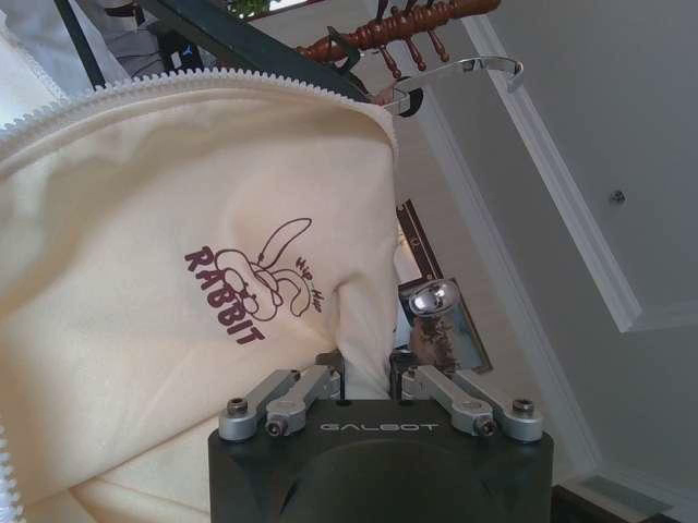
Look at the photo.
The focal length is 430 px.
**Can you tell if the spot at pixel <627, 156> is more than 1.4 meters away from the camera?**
Yep

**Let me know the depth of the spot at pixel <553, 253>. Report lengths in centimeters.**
~298.5 centimeters

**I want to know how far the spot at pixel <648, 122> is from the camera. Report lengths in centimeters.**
~204.2 centimeters

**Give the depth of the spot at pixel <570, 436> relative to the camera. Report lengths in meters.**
~3.333 meters

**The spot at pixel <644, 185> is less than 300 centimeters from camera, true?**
Yep

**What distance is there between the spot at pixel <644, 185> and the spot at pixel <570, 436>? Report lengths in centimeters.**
~212.1 centimeters

